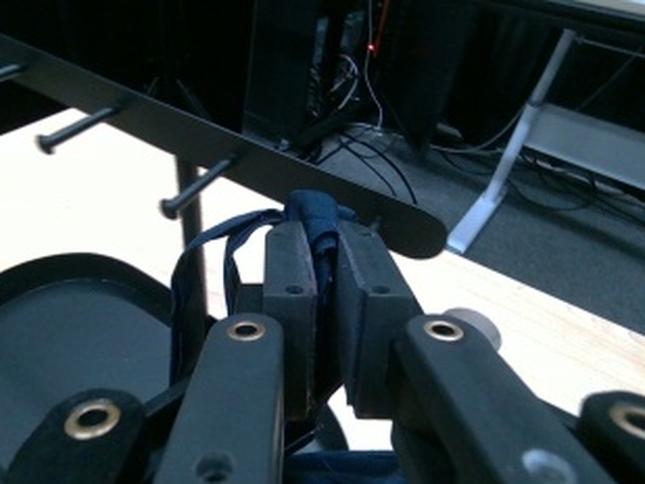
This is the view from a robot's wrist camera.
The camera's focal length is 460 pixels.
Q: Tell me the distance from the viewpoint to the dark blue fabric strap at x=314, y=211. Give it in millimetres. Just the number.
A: 120
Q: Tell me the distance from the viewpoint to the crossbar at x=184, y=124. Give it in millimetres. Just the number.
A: 190
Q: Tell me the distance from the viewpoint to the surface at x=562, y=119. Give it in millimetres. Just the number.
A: 1416
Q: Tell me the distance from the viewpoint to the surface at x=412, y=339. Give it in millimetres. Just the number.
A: 70
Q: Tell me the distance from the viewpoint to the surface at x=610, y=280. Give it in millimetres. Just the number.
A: 1460
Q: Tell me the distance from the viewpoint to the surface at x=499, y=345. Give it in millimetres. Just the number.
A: 369
